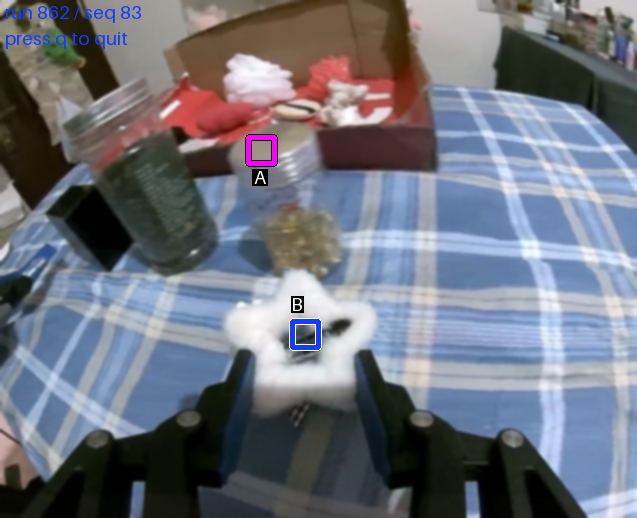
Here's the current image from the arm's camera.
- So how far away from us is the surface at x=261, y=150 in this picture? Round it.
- 5 in
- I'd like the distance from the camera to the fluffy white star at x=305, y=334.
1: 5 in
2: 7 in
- 1: 5 in
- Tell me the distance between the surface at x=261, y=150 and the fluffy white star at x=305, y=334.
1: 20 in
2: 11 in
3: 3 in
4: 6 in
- 3: 3 in
